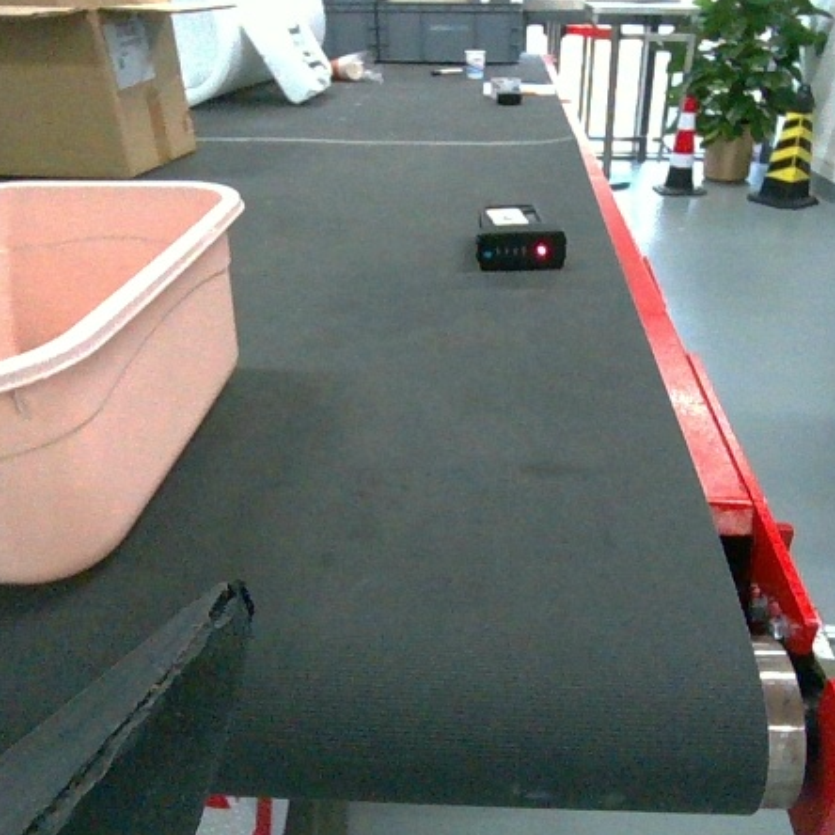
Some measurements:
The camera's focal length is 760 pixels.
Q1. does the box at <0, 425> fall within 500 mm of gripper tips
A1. yes

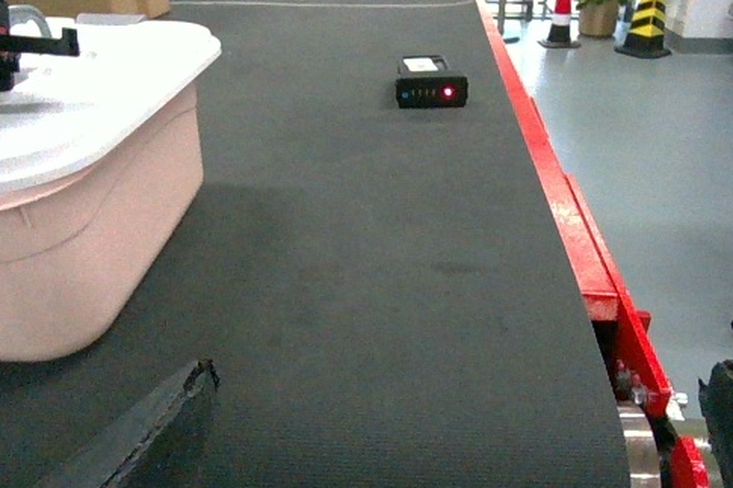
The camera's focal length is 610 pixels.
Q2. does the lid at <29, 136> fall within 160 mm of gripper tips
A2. no

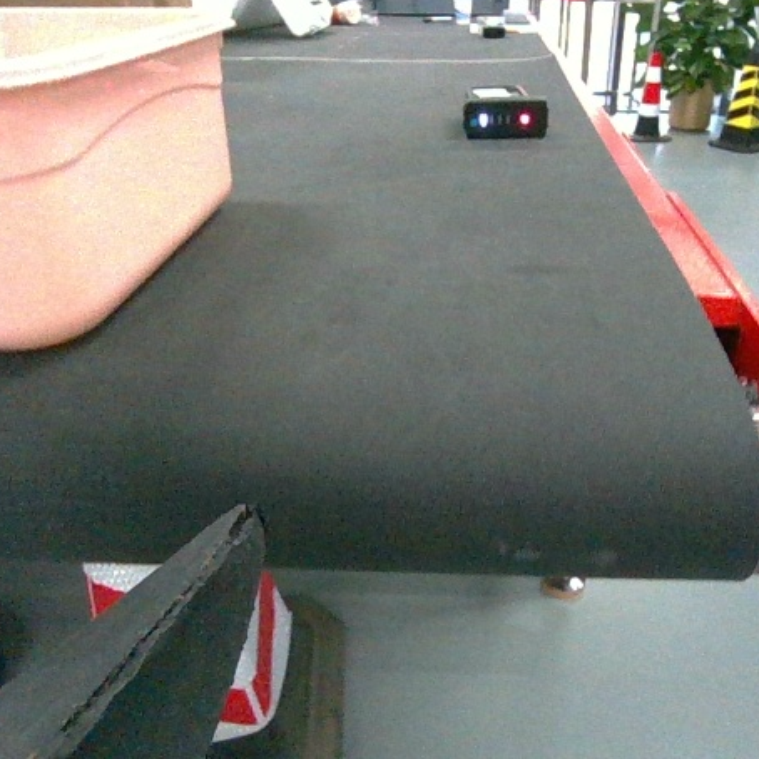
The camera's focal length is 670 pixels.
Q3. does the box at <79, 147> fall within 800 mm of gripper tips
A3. yes

